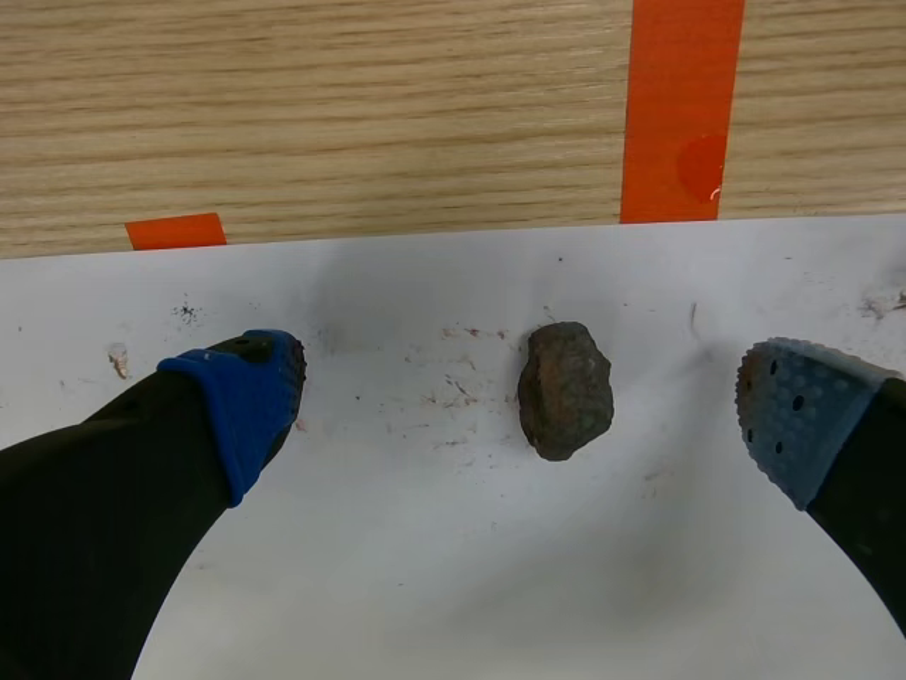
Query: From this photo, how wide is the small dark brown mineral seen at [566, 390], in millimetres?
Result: 20
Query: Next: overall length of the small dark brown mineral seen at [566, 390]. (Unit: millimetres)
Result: 30
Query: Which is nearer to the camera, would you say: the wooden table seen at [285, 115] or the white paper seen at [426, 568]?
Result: wooden table
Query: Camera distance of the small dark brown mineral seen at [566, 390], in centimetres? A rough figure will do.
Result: 12
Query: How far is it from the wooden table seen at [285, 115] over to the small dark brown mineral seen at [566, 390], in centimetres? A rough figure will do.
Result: 8
